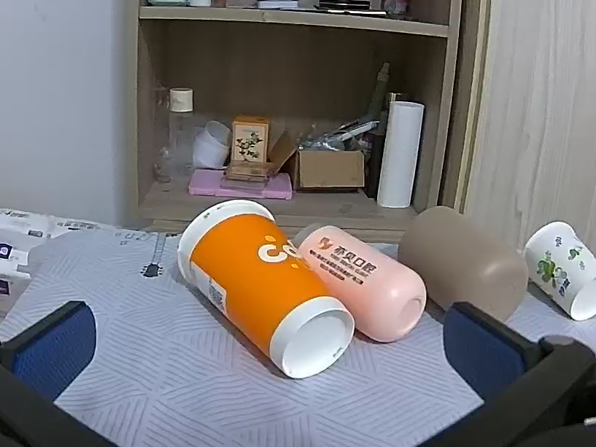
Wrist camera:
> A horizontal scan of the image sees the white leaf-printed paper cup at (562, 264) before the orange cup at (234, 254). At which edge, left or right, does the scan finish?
left
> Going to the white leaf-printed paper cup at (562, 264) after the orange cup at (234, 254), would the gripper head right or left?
right
